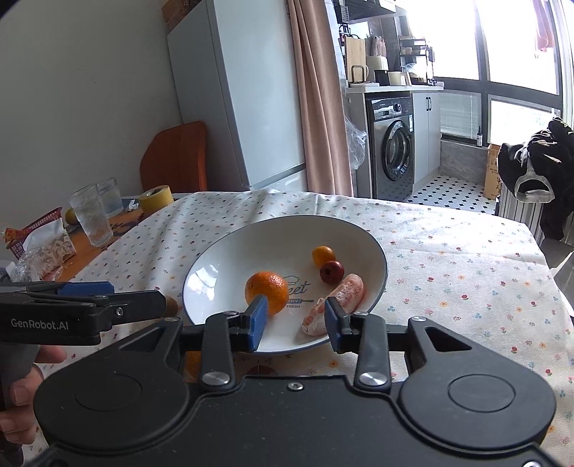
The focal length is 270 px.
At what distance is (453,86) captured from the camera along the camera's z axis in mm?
1933

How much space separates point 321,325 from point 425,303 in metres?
0.109

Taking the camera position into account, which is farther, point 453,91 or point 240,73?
point 453,91

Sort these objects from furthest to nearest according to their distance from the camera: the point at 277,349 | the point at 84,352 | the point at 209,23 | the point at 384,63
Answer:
the point at 384,63 → the point at 209,23 → the point at 84,352 → the point at 277,349

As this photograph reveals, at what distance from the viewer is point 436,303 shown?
233 mm

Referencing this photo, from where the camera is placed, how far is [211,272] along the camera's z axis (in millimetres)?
291

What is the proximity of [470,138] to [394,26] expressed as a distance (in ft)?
4.475

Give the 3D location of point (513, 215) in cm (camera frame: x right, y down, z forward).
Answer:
(91.3, -9.0, 84.1)

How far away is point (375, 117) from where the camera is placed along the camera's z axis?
1.452m

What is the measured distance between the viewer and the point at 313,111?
111.8 cm

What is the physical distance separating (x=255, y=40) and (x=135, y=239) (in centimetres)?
90.1

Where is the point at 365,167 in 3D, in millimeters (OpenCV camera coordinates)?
(427, -423, 1556)

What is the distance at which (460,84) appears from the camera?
1874 mm

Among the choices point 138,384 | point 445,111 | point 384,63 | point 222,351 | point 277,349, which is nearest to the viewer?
point 138,384

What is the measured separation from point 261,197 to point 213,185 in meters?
0.767

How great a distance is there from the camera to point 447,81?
1957 mm

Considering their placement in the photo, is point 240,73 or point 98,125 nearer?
point 240,73

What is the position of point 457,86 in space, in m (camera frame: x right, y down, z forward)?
(1.549, -1.436, 1.912)

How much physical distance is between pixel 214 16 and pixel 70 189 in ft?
3.313

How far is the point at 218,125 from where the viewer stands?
1.015m

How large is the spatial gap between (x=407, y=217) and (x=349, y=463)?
391 mm

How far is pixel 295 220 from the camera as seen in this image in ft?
1.128
